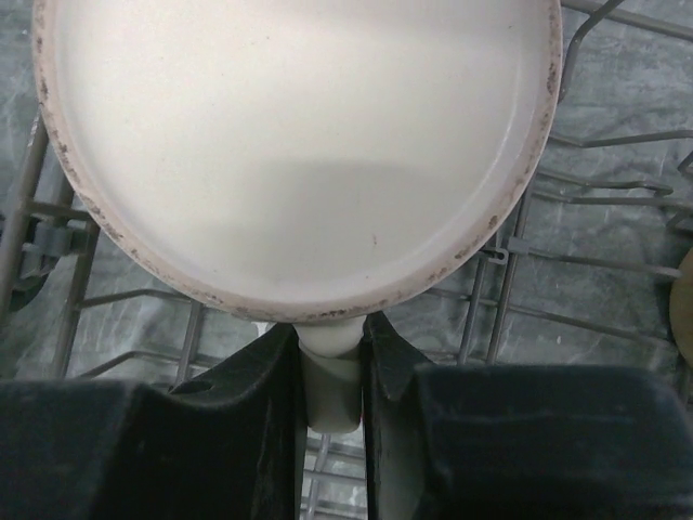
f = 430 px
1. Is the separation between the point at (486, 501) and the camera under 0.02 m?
No.
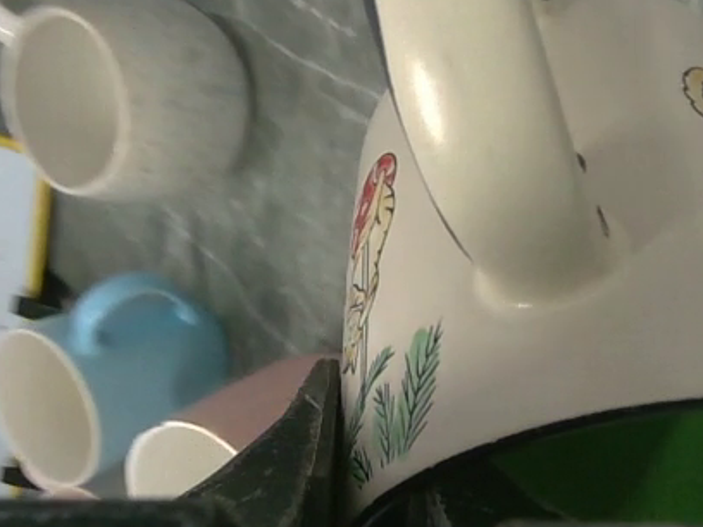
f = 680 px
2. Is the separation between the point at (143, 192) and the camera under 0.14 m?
No.
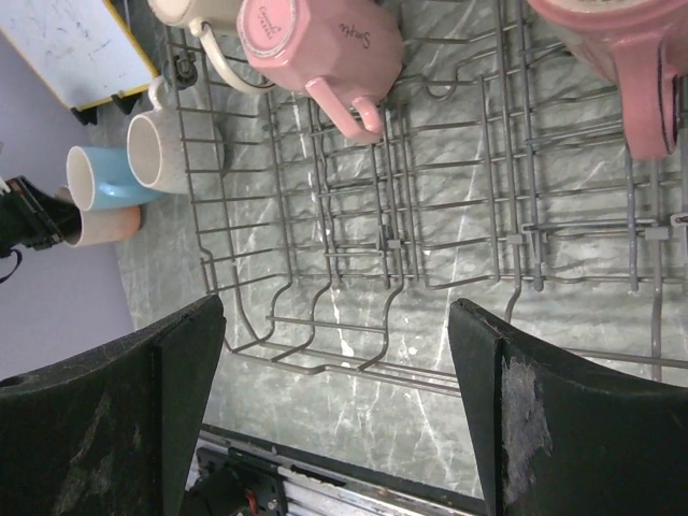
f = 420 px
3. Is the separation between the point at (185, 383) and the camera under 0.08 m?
No.
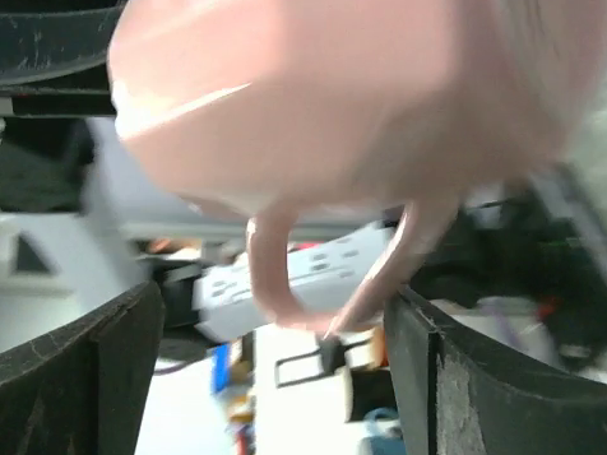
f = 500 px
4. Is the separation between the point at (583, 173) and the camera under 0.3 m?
No.
